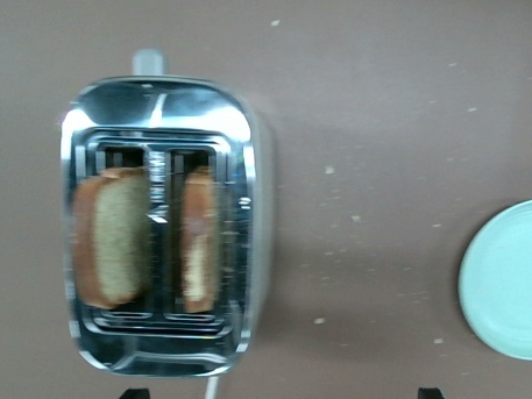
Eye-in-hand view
As pictured, is the slice seen at (110, 201) to the right or the left of the gripper fingers?
left
Would moving the crust seen at (86, 192) left or right bring it to the horizontal centre of the image?
right
Which vertical direction, in this photo, should the gripper move to put distance between itself and the crust seen at (86, 192)?
down
